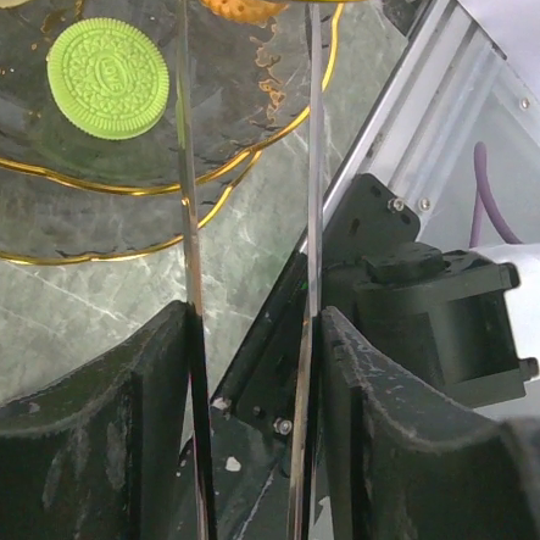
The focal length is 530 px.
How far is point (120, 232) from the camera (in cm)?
31.1
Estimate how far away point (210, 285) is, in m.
0.34
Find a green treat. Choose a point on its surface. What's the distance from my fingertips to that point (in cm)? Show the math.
Where the fingertips would meet: at (256, 315), depth ≈ 14.9 cm
Green treat: at (105, 61), depth ≈ 19.6 cm
Ahead = object depth - fingertip depth = 19.6 - 14.9 = 4.7 cm
Right of the fingertips ≈ -5.8 cm
Down from the fingertips ≈ -8.9 cm
Straight-line distance = √(ahead² + right² + down²) = √(4.7² + (-5.8)² + (-8.9)²) = 11.6 cm
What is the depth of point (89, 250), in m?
0.30
